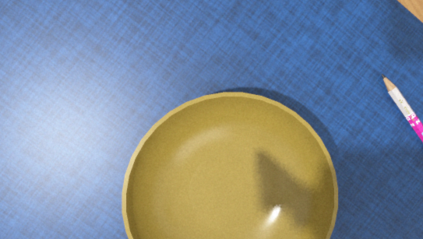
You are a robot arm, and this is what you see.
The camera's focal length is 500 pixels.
The range from the camera to the pencil at pixel (418,127) is 0.408 m.
The bowl at pixel (230,199) appears at a camera distance of 0.405 m.
The distance from the camera to point (78,145) comes out to 0.401 m.
The range from the camera to point (359,78) is 0.412 m.
